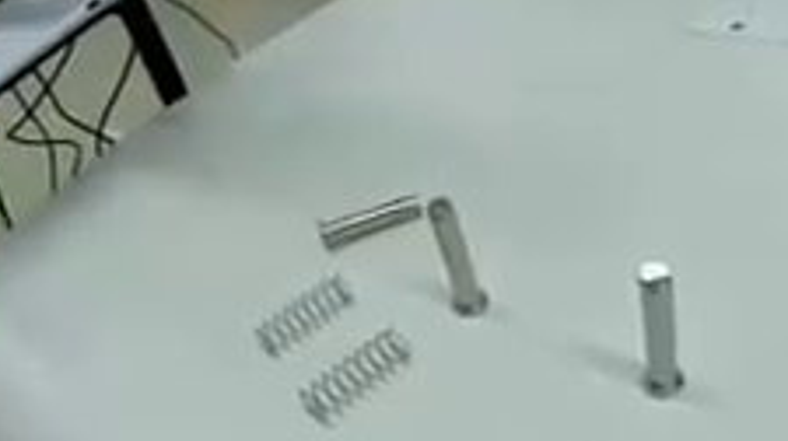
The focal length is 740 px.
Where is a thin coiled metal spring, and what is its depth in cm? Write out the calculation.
Location: (323, 299)
Edges: (264, 345), (345, 284)
Size in pixels = √((345 - 264)² + (345 - 284)²) = 101 px
True size ≈ 5.3 cm
Distance from the camera = focal length · true size / size in pixels = 740 · 5.3 / 101 = 38.8 cm
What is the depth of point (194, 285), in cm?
43.4
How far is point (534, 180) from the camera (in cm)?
41.8
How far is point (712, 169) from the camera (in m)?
0.383
